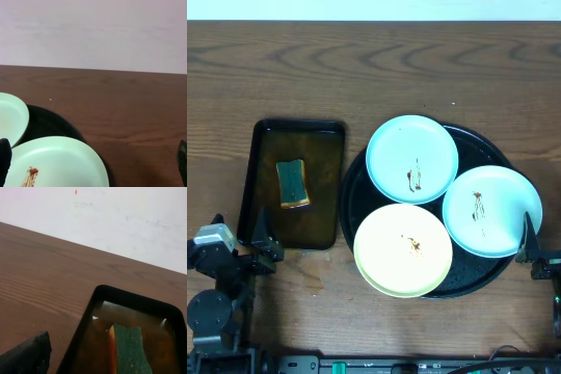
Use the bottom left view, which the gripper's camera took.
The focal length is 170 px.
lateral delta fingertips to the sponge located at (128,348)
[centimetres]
Right: 1.7 cm.
